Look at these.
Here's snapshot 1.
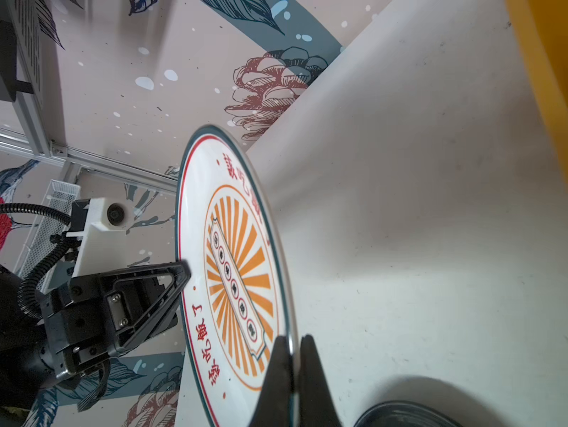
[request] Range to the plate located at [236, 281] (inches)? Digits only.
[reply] 6.0
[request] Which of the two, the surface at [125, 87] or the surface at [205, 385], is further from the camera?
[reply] surface at [125, 87]
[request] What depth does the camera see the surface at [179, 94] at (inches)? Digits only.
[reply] 19.3
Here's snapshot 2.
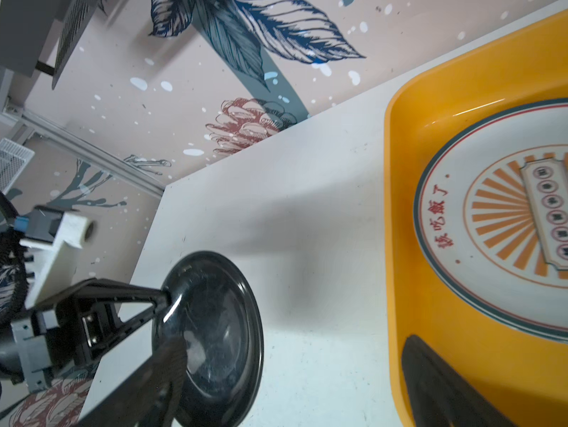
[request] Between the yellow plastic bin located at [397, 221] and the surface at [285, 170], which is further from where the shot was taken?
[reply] surface at [285, 170]
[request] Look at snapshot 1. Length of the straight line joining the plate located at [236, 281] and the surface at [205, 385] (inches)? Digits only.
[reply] 3.9
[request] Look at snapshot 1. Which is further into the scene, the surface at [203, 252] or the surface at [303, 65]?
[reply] surface at [303, 65]
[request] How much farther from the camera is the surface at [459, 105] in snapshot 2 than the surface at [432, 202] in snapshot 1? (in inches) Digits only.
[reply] 3.3
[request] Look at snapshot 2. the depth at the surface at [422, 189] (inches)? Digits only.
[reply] 9.3
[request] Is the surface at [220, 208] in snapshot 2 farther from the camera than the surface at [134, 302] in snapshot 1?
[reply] Yes.
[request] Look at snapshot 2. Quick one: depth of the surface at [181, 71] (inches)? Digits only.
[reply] 19.1
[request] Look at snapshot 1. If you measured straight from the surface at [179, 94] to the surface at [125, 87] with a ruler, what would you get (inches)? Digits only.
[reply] 4.1
